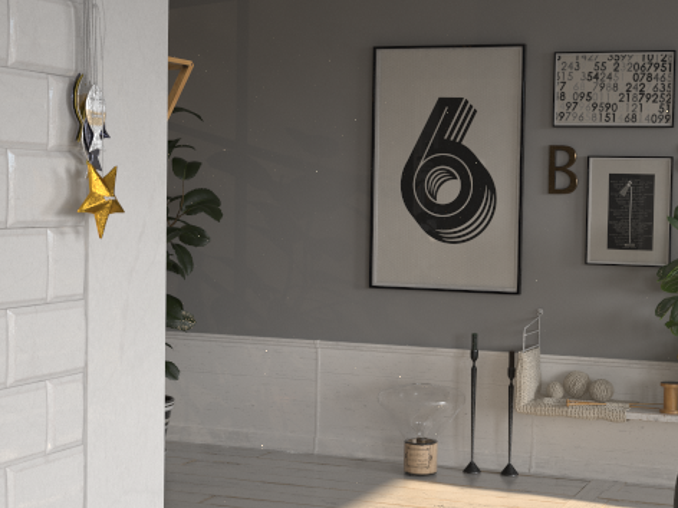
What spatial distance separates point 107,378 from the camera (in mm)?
2204

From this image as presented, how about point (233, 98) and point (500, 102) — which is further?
point (233, 98)

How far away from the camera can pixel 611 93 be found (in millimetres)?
6000

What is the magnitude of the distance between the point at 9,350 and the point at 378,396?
14.1 ft

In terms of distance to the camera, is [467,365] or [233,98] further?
[233,98]

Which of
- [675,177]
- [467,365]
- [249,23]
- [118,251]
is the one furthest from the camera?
[249,23]

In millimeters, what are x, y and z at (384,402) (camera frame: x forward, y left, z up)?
(6115, -220, -713)

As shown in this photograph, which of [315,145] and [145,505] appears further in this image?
[315,145]

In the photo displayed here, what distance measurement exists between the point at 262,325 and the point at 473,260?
1252mm

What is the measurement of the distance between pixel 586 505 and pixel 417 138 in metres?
2.03

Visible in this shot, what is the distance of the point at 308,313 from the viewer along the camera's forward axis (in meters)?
6.75

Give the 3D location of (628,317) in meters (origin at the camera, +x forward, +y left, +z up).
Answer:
(6.02, -1.39, -0.31)

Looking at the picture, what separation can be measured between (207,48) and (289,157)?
76 cm

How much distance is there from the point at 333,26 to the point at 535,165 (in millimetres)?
1307

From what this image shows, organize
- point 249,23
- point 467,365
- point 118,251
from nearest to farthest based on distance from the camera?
point 118,251 < point 467,365 < point 249,23

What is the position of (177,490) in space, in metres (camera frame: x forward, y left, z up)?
(5.92, 0.73, -1.08)

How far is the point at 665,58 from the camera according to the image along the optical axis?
5.88 m

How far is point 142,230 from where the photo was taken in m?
2.29

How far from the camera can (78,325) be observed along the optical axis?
2.12 metres

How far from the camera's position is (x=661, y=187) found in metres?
5.91

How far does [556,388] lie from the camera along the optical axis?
604 centimetres

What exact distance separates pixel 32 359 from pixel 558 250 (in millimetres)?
4420

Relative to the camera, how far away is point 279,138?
6.78 meters
